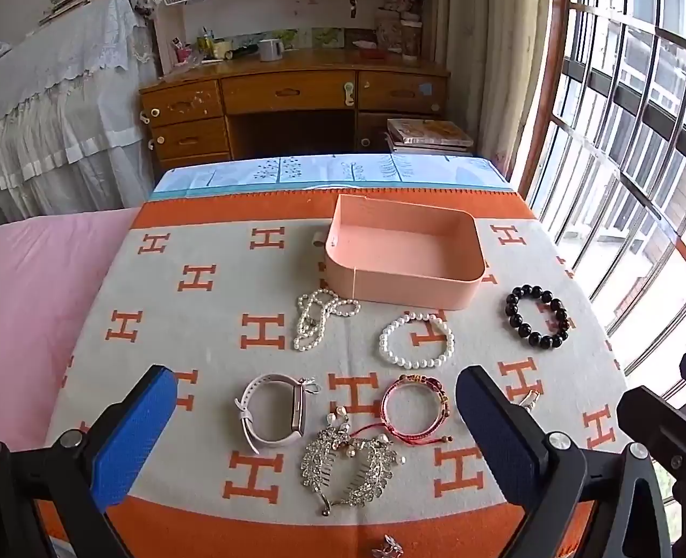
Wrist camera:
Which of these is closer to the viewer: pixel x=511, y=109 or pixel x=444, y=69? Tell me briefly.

Pixel x=511, y=109 is nearer the lens.

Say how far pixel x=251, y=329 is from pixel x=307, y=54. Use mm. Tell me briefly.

I'd say 1316mm.

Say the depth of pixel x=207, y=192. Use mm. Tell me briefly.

About 512mm from the camera.

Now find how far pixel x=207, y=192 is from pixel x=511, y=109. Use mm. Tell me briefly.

About 735mm, straight-line.

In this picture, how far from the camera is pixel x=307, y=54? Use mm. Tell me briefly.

Estimated at 1171mm.

